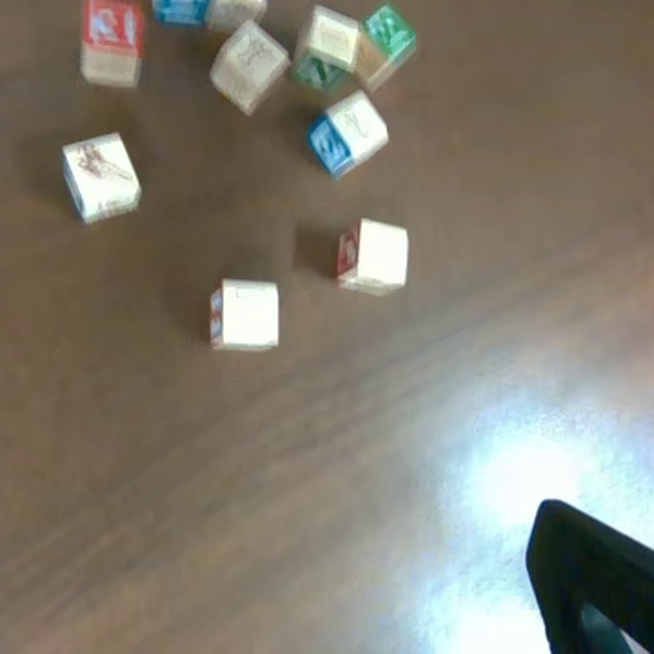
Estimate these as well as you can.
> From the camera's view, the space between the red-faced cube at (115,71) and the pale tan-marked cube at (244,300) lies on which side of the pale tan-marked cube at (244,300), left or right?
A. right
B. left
B. left
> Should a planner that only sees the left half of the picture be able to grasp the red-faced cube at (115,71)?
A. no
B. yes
B. yes
